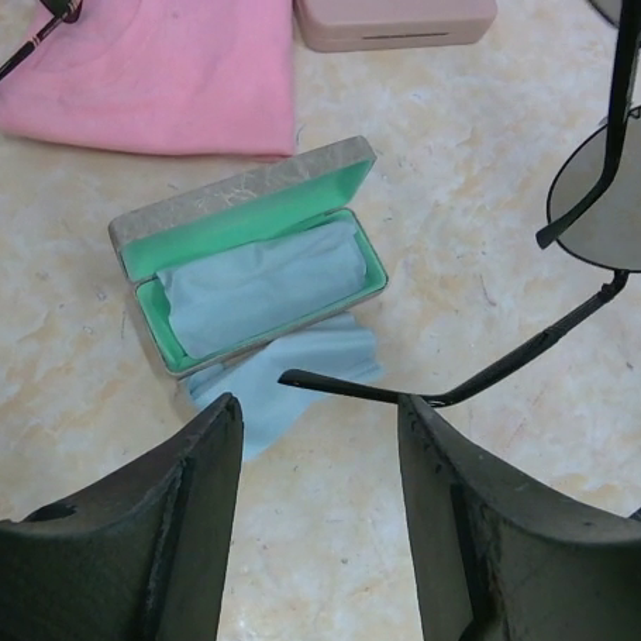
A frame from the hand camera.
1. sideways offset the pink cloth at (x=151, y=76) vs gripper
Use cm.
Left: 11.9 centimetres
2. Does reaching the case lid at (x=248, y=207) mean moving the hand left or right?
Left
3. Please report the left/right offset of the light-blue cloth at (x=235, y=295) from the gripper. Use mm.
Left: 56 millimetres
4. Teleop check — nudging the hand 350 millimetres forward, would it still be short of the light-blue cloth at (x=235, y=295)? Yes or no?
No
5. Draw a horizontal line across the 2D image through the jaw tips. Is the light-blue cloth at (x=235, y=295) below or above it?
Above
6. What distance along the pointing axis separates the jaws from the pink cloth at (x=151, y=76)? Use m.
~0.301 metres
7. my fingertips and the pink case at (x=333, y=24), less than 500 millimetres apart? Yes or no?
Yes
